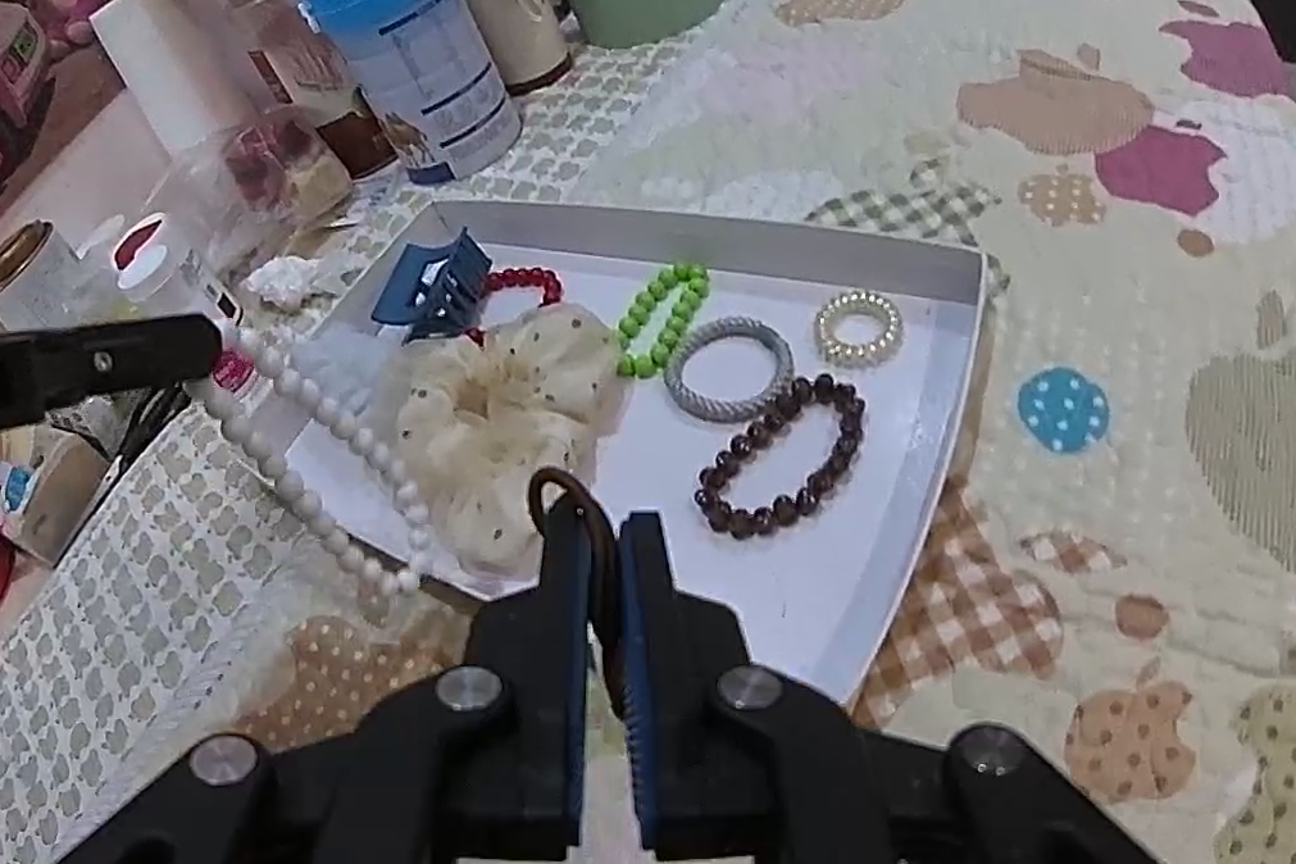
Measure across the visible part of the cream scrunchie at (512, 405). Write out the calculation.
Actual size ≈ 9.2 cm
Opposite edges: (412, 476), (612, 419)
Size in pixels = √((612 − 412)² + (476 − 419)²) = 208 px
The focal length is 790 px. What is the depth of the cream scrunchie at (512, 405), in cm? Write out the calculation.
Depth = focal length × actual size ÷ size in pixels = 790 × 9.2 ÷ 208 = 34.9 cm
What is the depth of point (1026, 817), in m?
0.050
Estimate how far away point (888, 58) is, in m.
0.493
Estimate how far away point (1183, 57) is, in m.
0.390
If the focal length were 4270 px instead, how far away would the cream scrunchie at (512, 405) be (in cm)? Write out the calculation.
Depth = focal length × actual size ÷ size in pixels = 4270 × 9.2 ÷ 208 = 188.9 cm
